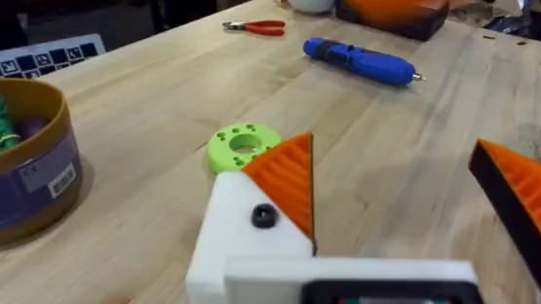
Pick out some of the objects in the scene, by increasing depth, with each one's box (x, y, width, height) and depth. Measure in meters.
1. brown cylindrical container: [0, 79, 82, 165]; 0.296 m
2. green plastic ring: [207, 124, 74, 49]; 0.428 m
3. blue electric screwdriver: [303, 38, 122, 48]; 0.584 m
4. red-handled pliers: [223, 20, 63, 16]; 0.765 m
5. checkered calibration board: [0, 34, 105, 45]; 1.320 m

